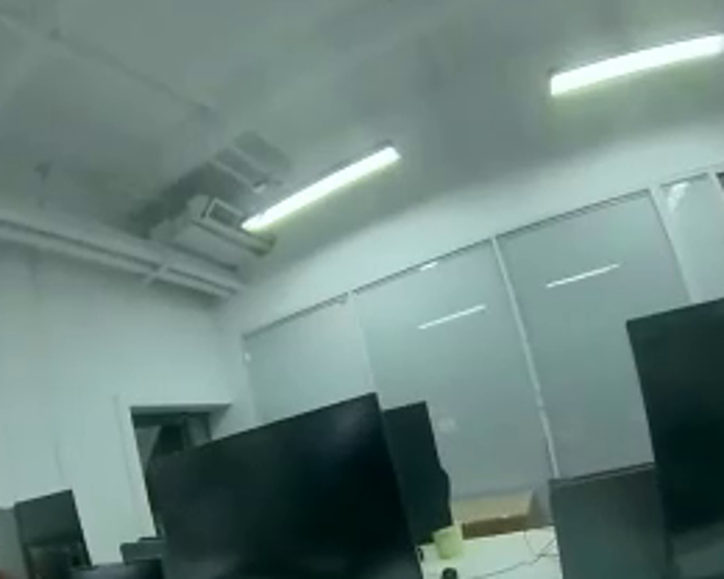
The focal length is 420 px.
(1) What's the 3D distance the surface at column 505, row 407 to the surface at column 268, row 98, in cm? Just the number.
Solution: 299.3
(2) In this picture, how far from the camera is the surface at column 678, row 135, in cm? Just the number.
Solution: 331.4
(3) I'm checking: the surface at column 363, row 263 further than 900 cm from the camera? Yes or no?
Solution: No.
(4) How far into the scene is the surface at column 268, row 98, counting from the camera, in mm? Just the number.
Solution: 3285
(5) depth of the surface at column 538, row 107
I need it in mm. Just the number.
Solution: 3790
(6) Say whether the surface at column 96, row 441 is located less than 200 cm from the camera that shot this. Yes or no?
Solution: No.
